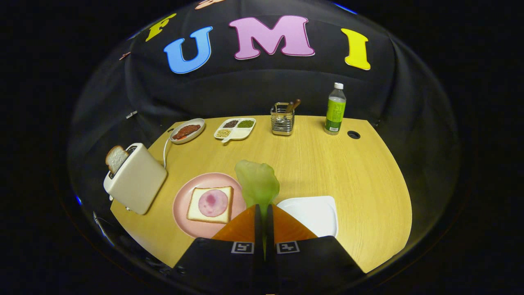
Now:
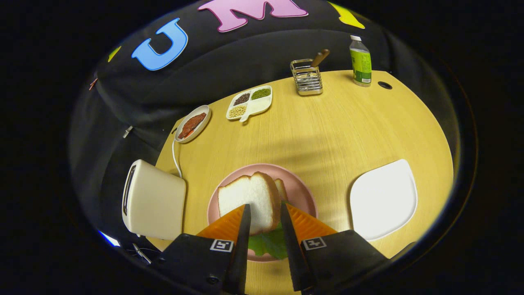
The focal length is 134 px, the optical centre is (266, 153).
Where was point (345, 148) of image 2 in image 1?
[284, 179]
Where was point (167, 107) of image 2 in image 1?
[172, 108]
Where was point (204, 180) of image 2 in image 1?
[180, 177]
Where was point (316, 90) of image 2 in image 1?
[286, 132]
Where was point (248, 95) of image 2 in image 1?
[236, 122]
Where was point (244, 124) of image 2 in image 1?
[224, 144]
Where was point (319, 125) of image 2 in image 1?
[275, 159]
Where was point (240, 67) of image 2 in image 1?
[240, 96]
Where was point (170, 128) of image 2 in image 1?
[167, 127]
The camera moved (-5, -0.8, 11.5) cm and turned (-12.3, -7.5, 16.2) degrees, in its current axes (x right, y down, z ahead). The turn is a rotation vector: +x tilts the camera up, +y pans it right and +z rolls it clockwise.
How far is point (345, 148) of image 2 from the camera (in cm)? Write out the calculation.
In image 1: (284, 179)
Lens distortion: too large to triangulate
Depth by eye ≈ 23.0 cm
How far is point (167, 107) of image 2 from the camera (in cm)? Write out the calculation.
In image 1: (172, 108)
Lens distortion: too large to triangulate
Depth by eye ≈ 61.6 cm
